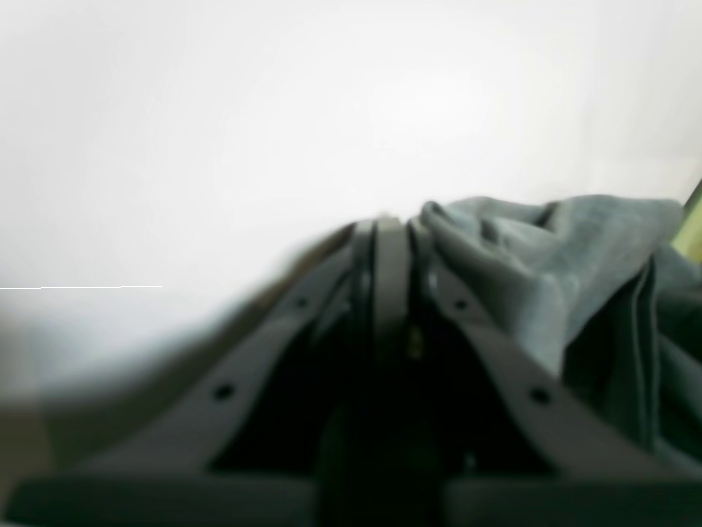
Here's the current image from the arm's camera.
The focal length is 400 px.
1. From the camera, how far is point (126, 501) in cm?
4.2
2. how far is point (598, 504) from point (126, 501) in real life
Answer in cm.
4.9
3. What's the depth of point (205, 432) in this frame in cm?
5.9
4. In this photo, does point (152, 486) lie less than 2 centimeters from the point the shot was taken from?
No
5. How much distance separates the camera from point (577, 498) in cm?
4.0
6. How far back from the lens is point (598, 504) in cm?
4.0
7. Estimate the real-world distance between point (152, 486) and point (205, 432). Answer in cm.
1.5
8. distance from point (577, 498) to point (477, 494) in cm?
1.1
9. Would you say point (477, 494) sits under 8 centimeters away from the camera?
Yes
